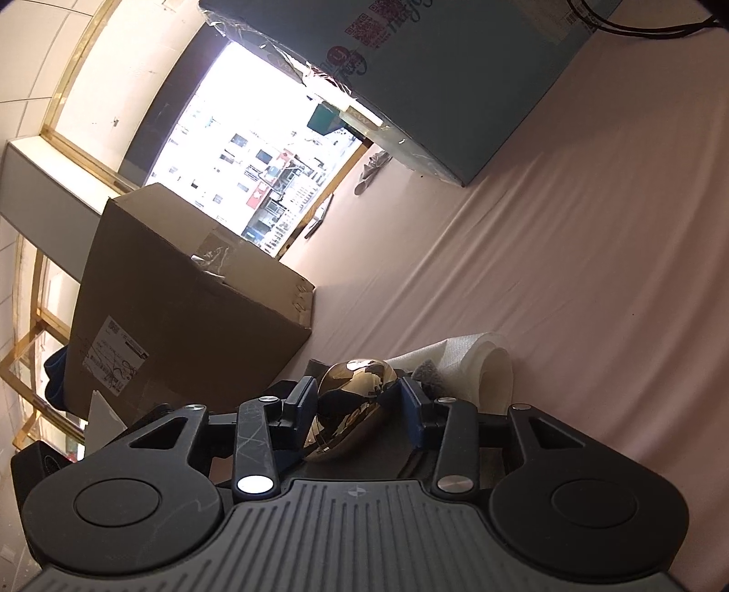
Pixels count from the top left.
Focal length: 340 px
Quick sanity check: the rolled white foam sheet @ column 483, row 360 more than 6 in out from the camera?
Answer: Nope
